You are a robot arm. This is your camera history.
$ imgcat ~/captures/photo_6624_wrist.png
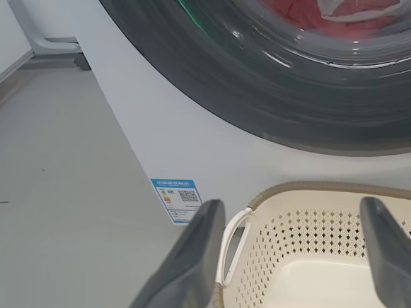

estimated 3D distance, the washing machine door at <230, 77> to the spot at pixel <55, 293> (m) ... 0.431
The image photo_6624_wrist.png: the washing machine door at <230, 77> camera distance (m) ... 0.319
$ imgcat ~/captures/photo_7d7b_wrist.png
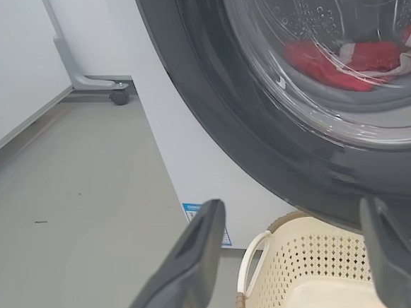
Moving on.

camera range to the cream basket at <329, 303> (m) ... 0.490
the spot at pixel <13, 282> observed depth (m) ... 0.667
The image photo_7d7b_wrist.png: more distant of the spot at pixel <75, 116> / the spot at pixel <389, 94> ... spot at pixel <75, 116>
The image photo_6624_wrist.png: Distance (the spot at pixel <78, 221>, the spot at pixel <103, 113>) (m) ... 0.316
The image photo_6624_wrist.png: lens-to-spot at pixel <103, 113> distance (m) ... 0.882
